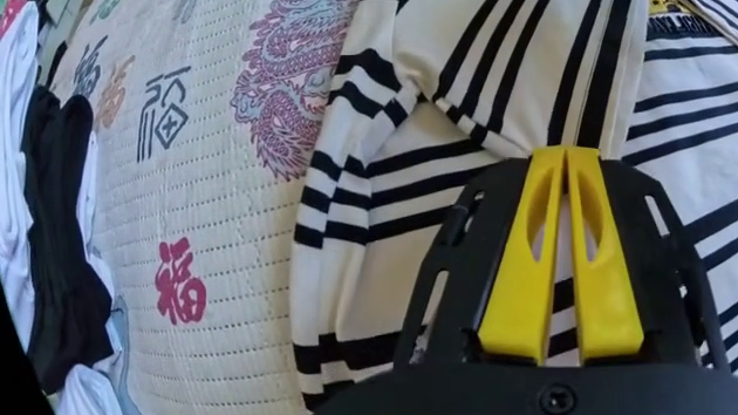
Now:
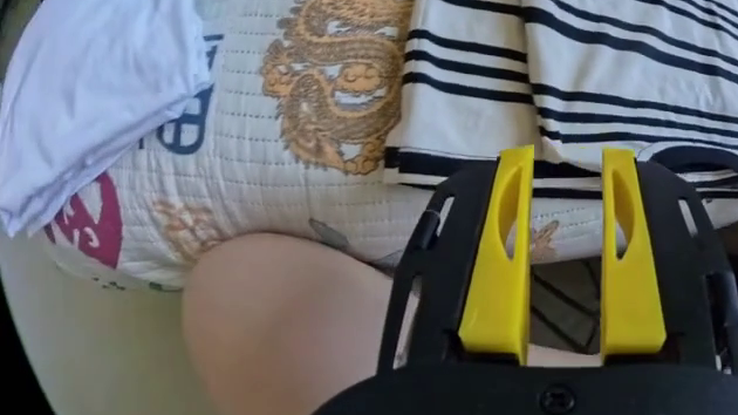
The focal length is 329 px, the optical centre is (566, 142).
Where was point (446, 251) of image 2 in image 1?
on the gripper
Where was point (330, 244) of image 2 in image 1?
out of view
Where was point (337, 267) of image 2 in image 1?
out of view
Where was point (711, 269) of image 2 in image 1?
on the gripper
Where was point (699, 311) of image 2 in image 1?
on the gripper
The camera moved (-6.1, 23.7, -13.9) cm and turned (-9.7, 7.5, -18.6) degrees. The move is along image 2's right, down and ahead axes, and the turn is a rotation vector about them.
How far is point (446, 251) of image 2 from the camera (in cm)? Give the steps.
Same point in image 1: it moves with the camera, so can't triangulate
Depth by eye ≈ 7.8 cm
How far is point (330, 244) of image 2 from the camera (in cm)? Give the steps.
Same point in image 1: out of view, so can't triangulate
Depth by eye ≈ 20.2 cm
